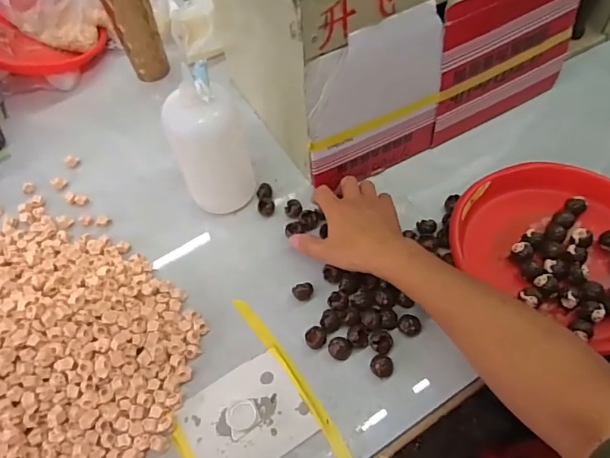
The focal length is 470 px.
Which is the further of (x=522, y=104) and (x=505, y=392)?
(x=522, y=104)

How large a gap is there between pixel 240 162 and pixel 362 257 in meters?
0.210

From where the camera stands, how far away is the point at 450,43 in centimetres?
57.5

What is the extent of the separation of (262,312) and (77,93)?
0.560 m

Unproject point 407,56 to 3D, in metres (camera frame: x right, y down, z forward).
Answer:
(0.147, -0.247, 0.684)

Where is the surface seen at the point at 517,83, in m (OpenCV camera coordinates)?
(0.301, -0.207, 0.684)

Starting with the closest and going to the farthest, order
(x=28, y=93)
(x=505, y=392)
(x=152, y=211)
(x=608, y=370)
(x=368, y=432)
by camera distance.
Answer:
(x=608, y=370)
(x=505, y=392)
(x=368, y=432)
(x=152, y=211)
(x=28, y=93)

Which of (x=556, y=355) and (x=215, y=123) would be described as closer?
(x=556, y=355)

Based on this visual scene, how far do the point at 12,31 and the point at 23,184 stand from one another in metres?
0.345

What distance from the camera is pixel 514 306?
17.09 inches

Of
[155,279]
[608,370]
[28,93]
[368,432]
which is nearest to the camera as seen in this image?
[608,370]

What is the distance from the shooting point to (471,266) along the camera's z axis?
59.5 centimetres

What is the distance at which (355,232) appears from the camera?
535 millimetres

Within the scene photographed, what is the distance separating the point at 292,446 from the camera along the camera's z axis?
48.3cm

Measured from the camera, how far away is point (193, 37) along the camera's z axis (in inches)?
31.62

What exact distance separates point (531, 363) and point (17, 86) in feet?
2.926

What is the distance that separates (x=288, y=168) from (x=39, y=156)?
40.2cm

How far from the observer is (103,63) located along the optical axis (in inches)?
34.16

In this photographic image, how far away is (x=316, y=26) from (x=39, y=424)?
50.9cm

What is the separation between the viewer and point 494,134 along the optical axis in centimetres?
72.8

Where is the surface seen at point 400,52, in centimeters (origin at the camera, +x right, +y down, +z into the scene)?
(13.6, -25.4, 68.4)

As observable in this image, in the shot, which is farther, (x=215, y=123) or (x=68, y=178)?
(x=68, y=178)

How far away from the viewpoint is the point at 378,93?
72.3 cm
